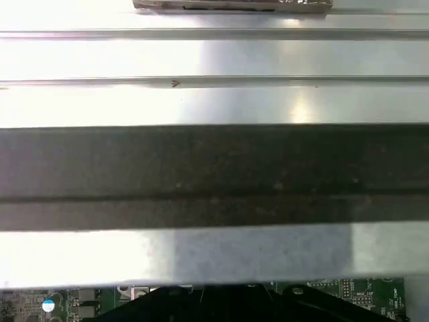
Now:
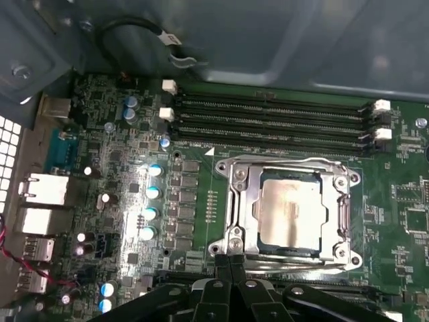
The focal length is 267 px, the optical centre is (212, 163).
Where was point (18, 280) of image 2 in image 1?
out of view
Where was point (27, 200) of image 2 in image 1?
out of view
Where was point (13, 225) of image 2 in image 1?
out of view
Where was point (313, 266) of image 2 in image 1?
out of view
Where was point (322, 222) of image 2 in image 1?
out of view
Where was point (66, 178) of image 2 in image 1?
out of view
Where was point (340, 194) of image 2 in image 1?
hidden
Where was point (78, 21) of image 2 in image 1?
out of view
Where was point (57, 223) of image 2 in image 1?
out of view
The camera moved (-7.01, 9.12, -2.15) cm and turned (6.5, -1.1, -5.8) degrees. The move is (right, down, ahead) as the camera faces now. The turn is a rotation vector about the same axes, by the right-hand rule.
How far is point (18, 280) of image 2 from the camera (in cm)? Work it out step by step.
In image 1: out of view, so can't triangulate
Estimated depth ≈ 15.4 cm
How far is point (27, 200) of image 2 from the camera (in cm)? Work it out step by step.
In image 1: out of view, so can't triangulate
Estimated depth ≈ 15.0 cm
